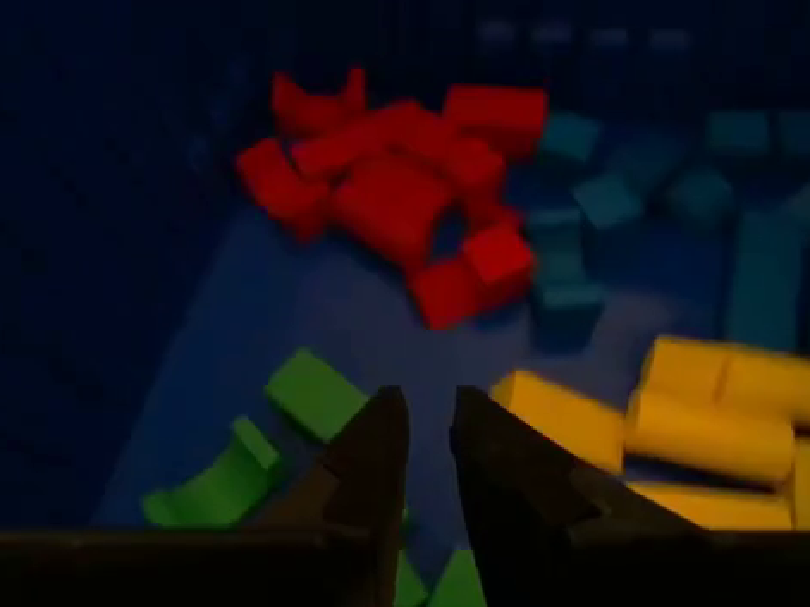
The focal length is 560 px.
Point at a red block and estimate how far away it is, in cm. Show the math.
Position in the image: (499, 112)
Edges: (447, 118), (544, 125)
Size in pixels = √((544 − 447)² + (125 − 118)²) = 97 px
True size ≈ 5.9 cm
Depth = focal length × true size / size in pixels = 560 × 5.9 / 97 = 34.1 cm
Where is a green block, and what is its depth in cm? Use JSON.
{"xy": [460, 583], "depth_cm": 22.9}
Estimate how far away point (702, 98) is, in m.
0.326
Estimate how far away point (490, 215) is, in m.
0.326
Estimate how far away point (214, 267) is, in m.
0.340
